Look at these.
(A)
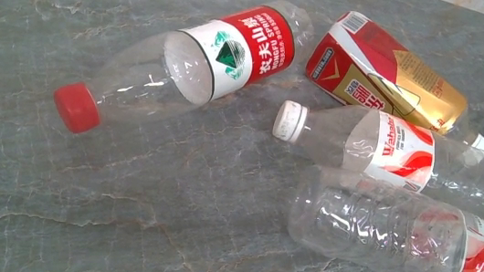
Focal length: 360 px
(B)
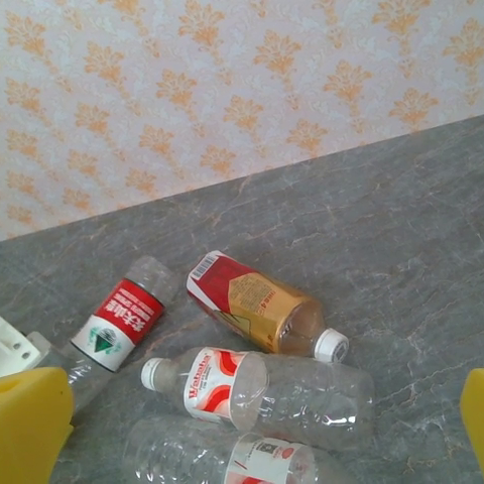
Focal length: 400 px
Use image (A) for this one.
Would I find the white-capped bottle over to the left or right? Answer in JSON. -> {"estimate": "right"}
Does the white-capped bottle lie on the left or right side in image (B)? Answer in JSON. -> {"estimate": "left"}
